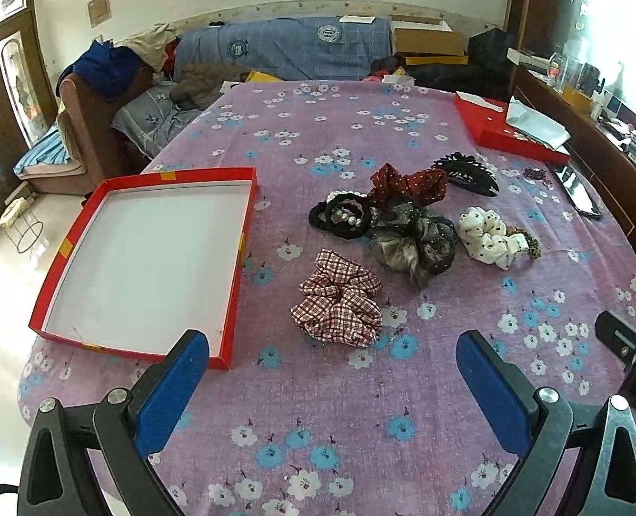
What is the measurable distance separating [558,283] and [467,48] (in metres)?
1.78

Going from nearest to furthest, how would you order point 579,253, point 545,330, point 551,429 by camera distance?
point 551,429, point 545,330, point 579,253

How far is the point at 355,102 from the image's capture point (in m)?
0.59

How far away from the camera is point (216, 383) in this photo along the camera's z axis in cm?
22.7

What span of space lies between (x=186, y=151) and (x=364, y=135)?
12.68 inches

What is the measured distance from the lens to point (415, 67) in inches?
43.32

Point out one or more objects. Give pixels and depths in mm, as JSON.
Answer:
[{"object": "shallow red cardboard tray", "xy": [144, 257], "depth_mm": 306}, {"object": "purple floral tablecloth", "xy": [360, 428], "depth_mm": 202}, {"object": "red-and-white checked fabric scrunchie", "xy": [339, 305], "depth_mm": 238}, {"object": "cluttered sofa", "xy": [287, 48], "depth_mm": 1379}]

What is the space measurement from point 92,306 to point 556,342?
516mm

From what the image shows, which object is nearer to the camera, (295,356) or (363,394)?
(363,394)

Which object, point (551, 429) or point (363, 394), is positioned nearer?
point (551, 429)

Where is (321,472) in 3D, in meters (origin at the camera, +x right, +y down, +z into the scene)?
(0.000, 0.162, 0.178)

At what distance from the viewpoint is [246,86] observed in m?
0.68

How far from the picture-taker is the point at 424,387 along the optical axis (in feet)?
0.72

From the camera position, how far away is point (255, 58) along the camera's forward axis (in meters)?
1.43

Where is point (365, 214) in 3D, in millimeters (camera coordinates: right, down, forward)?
(55, -50, 331)

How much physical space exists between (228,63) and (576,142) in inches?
71.93

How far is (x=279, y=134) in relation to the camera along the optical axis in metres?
0.49

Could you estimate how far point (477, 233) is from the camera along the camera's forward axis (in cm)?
29.7
